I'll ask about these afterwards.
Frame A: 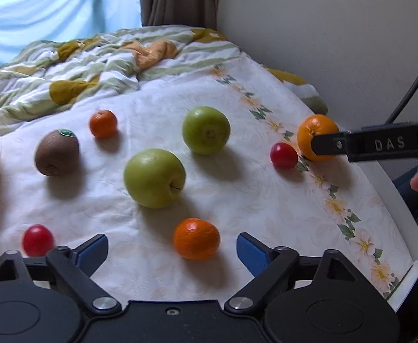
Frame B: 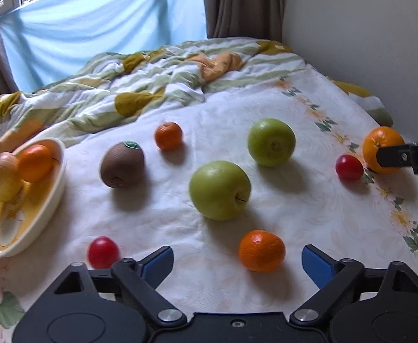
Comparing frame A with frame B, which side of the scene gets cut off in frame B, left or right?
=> Right.
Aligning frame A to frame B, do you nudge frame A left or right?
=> Right.
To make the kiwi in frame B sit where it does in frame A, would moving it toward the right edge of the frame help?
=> No.
